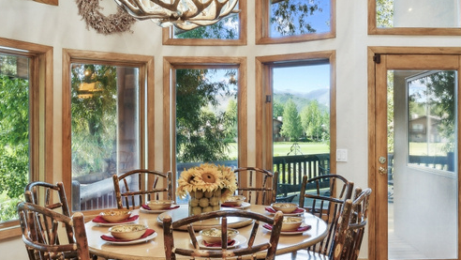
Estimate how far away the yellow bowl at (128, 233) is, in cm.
233.8
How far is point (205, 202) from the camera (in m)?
2.600
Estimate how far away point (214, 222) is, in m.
2.594
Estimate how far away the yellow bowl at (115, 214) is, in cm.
278.7
